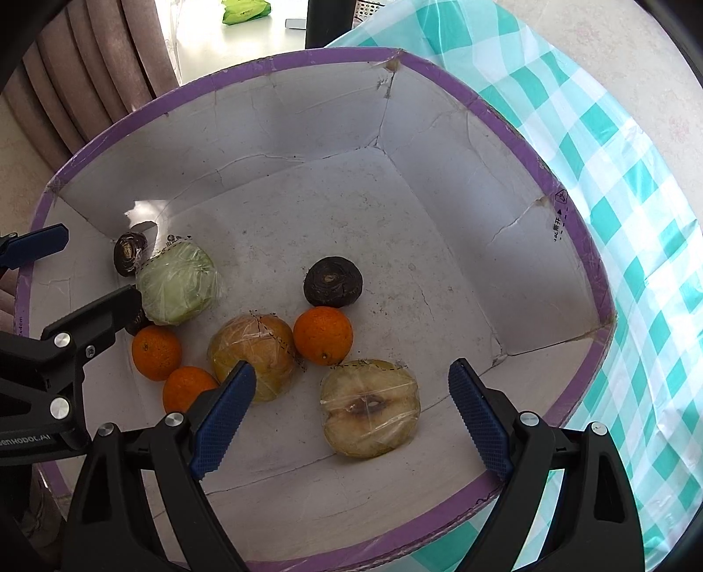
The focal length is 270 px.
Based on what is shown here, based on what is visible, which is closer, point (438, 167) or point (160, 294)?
point (160, 294)

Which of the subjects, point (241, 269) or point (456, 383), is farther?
point (241, 269)

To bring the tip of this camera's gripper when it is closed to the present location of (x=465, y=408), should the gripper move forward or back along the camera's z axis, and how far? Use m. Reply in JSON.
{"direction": "back", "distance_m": 0.036}

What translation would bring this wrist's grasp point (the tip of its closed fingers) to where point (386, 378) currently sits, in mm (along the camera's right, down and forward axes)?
(19, 16, 29)

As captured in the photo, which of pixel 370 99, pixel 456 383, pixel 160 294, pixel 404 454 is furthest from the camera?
pixel 370 99

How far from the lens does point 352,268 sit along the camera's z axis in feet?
0.63

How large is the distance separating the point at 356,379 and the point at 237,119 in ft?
0.69

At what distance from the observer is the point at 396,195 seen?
23.9 cm

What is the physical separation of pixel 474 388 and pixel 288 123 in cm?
22.8

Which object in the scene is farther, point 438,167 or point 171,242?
point 438,167

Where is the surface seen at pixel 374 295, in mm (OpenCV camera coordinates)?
(16, 2, 208)

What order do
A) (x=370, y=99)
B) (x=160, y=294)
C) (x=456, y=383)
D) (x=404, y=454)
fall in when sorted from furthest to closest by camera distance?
(x=370, y=99), (x=160, y=294), (x=404, y=454), (x=456, y=383)

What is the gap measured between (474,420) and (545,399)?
0.05 m

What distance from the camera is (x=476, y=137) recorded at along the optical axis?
0.506ft

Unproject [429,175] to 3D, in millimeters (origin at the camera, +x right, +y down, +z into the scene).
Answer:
(66, -102, 215)

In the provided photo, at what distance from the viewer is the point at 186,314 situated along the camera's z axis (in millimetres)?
156

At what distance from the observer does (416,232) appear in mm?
228

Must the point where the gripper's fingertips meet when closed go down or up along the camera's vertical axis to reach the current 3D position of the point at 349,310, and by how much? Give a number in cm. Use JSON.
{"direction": "up", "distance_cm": 2.3}

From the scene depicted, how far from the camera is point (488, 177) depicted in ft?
0.53

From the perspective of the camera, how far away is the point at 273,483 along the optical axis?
0.15 meters

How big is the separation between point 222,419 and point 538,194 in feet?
0.66

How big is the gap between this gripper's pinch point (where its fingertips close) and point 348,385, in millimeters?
36

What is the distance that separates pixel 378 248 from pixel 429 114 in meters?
0.12

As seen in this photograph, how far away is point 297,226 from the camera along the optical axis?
8.67 inches

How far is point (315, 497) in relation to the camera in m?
0.11

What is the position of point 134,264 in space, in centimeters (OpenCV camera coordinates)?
(-19.2, -2.4, 17.9)

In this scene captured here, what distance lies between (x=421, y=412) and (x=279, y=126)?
0.835ft
